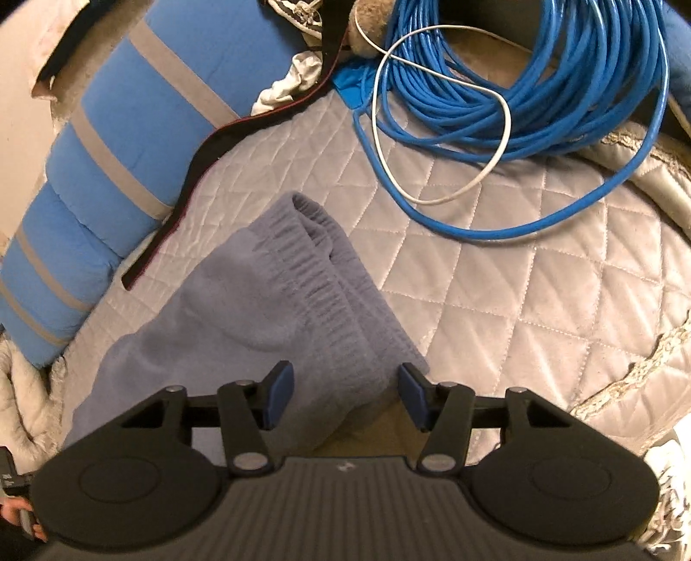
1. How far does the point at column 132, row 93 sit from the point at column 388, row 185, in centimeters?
47.8 centimeters
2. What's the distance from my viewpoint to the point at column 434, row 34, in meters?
0.235 meters
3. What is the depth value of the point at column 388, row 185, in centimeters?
24.1 centimeters
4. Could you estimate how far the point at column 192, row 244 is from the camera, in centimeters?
40.9 centimeters
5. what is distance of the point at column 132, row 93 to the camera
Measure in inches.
14.6 inches
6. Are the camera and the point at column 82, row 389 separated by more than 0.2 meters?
Yes
